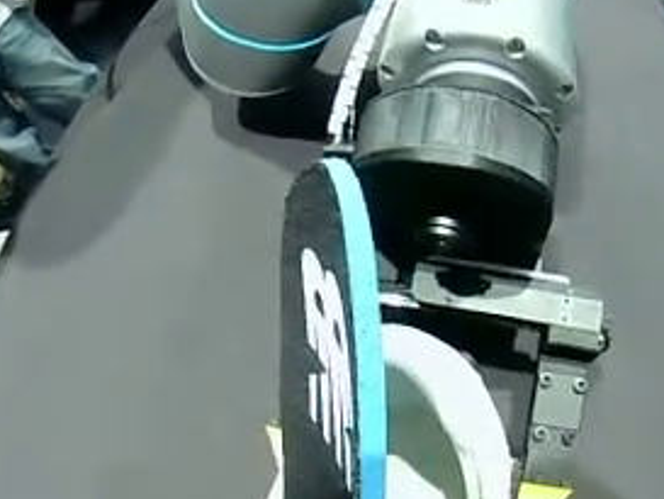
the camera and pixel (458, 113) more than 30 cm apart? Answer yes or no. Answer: no
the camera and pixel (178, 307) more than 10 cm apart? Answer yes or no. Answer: yes
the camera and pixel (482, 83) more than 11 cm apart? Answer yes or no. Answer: yes
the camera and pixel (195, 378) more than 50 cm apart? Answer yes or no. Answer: no
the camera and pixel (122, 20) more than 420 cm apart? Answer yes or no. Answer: no
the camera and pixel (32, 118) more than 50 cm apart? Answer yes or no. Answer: yes
